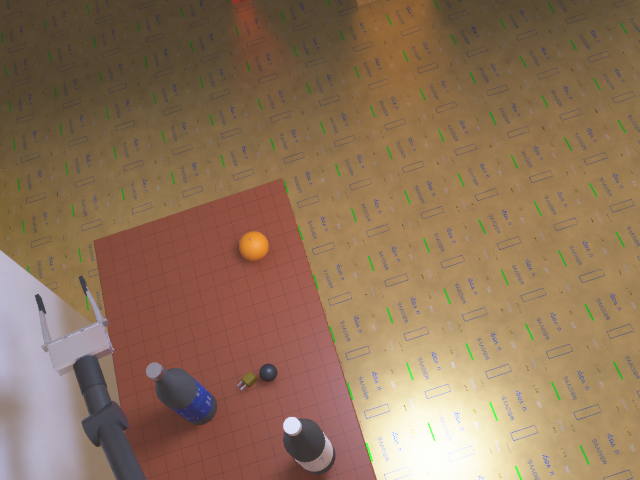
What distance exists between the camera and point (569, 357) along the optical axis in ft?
7.372

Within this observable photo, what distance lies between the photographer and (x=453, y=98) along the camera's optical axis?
2.716 m

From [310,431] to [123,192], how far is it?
5.352 ft

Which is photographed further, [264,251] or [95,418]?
[264,251]

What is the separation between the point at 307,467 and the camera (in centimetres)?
148.8

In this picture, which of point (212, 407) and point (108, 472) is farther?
point (108, 472)

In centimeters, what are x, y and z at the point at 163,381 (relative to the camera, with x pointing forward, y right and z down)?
(142.2, -29.7, 26.9)

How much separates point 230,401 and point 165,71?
172.2 cm

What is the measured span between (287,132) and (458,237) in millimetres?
753

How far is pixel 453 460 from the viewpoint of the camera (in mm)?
2168

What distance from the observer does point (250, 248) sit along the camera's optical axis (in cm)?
175.2

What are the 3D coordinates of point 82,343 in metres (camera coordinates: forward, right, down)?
(1.441, -0.457, 0.199)

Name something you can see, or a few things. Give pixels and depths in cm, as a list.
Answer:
- ball (268, 372): 163.7 cm

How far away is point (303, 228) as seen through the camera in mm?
2575

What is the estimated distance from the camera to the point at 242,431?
162.8 cm

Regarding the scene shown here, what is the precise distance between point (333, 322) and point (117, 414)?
1137 mm

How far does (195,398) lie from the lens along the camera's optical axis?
1524mm

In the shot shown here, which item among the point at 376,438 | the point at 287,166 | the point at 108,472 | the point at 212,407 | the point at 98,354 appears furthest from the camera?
the point at 287,166
